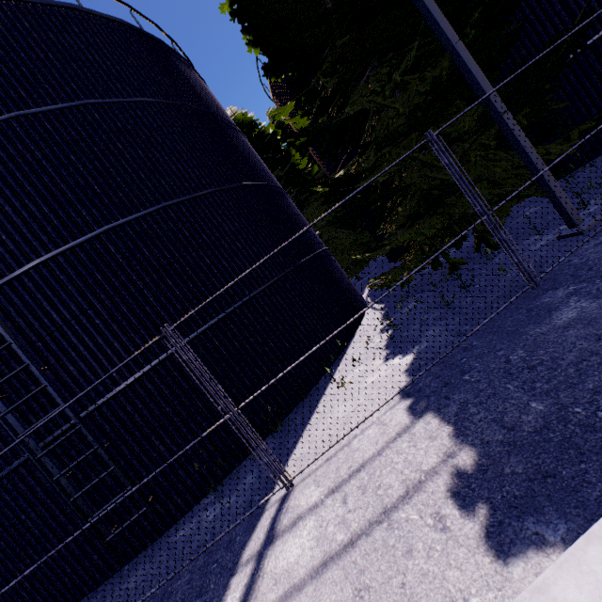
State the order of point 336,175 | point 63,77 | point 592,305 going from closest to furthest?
1. point 592,305
2. point 63,77
3. point 336,175

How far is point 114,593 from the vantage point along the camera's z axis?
17.8 feet

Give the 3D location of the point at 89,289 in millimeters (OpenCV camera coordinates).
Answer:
(-4527, -252, 6453)

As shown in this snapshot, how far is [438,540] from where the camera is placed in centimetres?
283

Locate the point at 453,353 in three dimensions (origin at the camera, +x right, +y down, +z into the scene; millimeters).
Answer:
(2529, 864, 4980)

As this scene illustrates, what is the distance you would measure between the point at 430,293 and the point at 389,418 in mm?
5015

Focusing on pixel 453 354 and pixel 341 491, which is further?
pixel 453 354

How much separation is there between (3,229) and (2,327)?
209cm

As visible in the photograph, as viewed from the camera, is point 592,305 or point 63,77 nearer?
point 592,305

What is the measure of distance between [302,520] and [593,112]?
43.7 ft

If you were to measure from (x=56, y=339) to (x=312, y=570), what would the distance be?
6.26 meters

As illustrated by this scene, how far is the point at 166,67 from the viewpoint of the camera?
9914 millimetres

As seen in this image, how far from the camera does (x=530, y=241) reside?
7000 millimetres

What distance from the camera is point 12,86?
266 inches

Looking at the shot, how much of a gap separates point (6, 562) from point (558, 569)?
9.33 metres

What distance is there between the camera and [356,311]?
10977 millimetres

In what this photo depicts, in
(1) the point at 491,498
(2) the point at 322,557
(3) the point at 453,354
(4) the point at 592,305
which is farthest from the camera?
(3) the point at 453,354

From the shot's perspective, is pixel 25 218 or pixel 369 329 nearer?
pixel 25 218

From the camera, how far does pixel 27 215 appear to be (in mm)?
6328

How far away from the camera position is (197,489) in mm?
6441

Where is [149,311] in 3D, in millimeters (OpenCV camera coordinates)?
(-3413, 243, 6762)

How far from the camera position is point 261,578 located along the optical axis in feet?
11.9

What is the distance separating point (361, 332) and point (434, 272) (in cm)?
331
